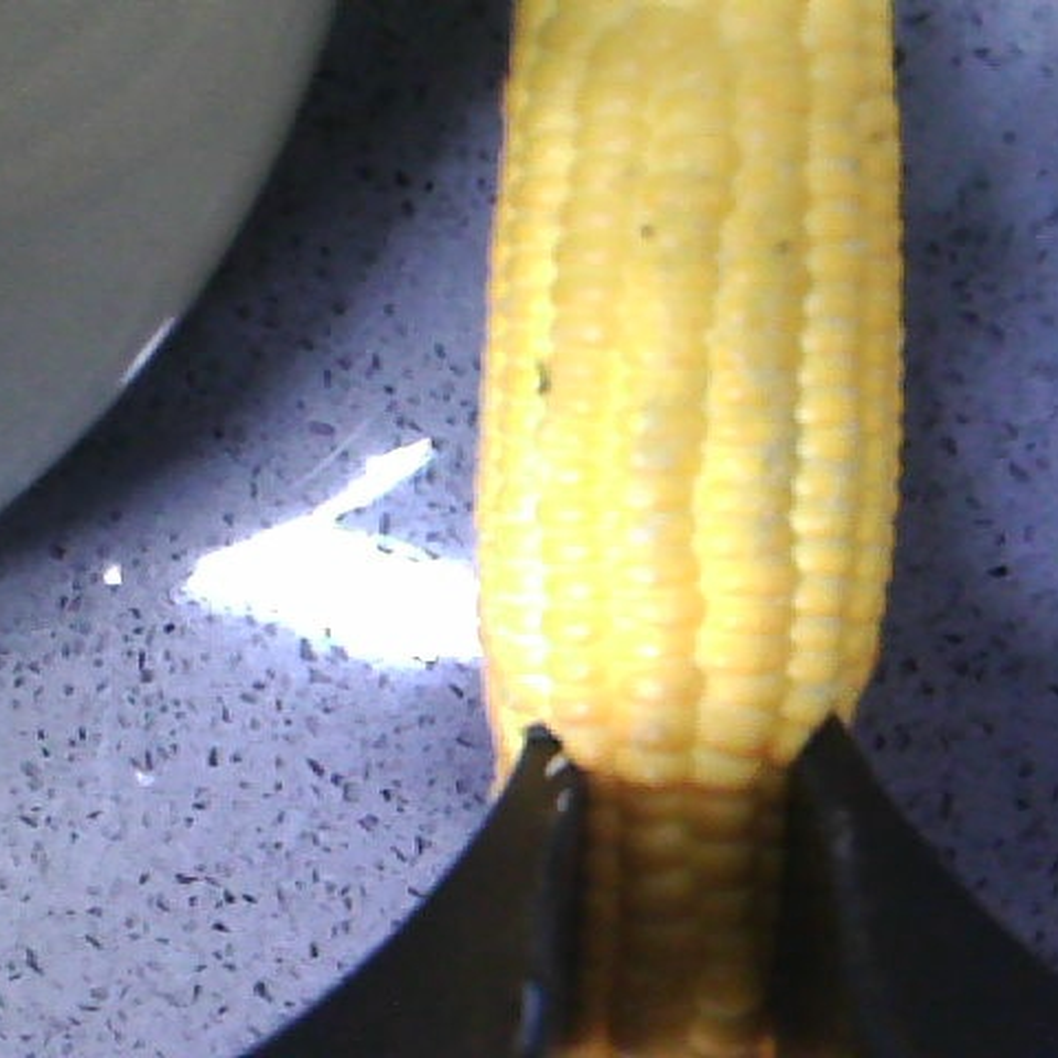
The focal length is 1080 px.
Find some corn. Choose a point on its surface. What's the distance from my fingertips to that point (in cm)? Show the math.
Where the fingertips would meet: at (663, 799), depth: about 11.7 cm
Corn: at (688, 468), depth: about 10.2 cm
Ahead = object depth - fingertip depth = 10.2 - 11.7 = -1.5 cm
Right of the fingertips: about 0.2 cm
Down from the fingertips: about -3.5 cm
Straight-line distance = sqrt(ahead^2 + right^2 + down^2) = sqrt((-1.5)^2 + 0.2^2 + (-3.5)^2) = 3.8 cm
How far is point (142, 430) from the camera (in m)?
0.159
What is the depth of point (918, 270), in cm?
14.7
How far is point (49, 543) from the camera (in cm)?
16.1
